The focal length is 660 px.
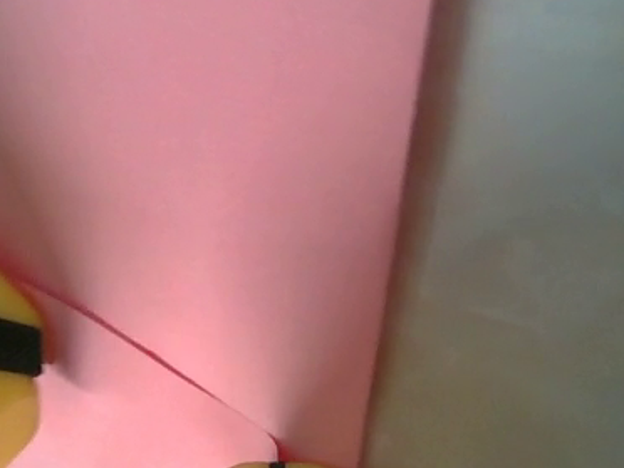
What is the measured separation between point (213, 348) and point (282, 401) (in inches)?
0.53

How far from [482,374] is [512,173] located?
2.4cm

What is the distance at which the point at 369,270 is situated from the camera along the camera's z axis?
0.080 metres

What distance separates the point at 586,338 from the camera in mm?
68

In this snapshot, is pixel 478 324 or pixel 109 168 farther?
pixel 109 168

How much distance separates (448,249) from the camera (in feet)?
0.241

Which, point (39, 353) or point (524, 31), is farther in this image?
point (39, 353)

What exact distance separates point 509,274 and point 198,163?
4.3cm

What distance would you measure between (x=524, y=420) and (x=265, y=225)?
39mm

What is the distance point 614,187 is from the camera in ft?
0.205

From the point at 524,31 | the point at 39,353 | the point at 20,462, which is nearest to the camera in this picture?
the point at 524,31

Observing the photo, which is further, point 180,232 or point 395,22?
point 180,232

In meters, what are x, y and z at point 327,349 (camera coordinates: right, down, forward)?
(0.002, 0.015, 0.087)

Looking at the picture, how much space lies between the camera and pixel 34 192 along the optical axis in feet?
0.369

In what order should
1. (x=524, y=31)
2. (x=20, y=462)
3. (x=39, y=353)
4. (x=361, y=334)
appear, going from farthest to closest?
(x=20, y=462) > (x=39, y=353) > (x=361, y=334) > (x=524, y=31)

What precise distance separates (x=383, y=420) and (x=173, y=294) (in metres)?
0.037

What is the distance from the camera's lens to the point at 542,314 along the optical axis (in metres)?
0.070

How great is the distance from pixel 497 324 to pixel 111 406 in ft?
0.252

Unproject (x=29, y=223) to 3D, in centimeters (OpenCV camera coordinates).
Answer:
(-5.1, -0.2, 11.6)

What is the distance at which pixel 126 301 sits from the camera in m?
0.107

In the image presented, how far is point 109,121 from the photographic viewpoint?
0.317 ft

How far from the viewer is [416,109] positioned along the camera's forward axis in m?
0.071

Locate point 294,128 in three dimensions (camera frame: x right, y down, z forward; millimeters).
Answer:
(-2, -13, 80)
